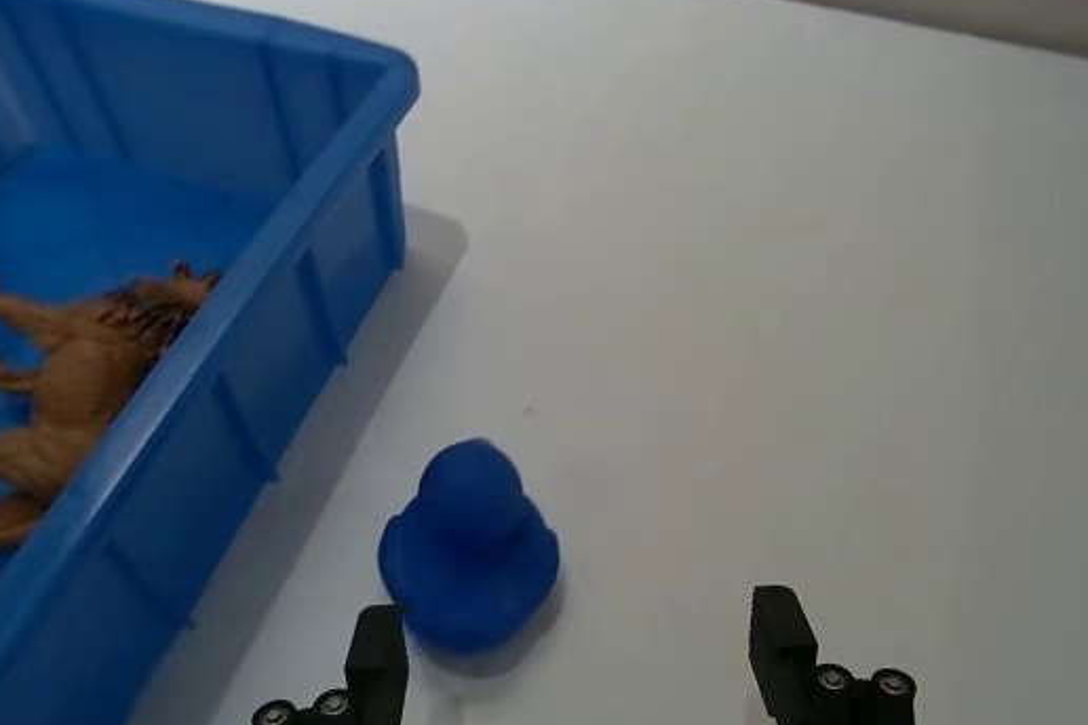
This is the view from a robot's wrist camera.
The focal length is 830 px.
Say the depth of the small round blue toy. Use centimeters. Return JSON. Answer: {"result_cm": 20.9}
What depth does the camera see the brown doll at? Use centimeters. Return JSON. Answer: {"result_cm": 23.4}
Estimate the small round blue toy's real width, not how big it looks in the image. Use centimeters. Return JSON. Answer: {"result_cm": 4.3}
